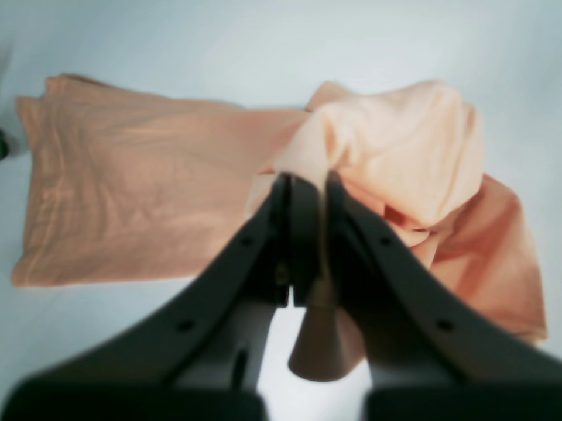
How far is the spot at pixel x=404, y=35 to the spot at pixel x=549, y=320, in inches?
Close to 12.4in.
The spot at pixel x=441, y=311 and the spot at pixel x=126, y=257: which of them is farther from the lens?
The spot at pixel x=126, y=257 is the farther one.
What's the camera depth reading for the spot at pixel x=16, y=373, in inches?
Depth: 14.6in.
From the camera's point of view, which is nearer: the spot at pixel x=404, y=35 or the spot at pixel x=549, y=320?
The spot at pixel x=549, y=320.
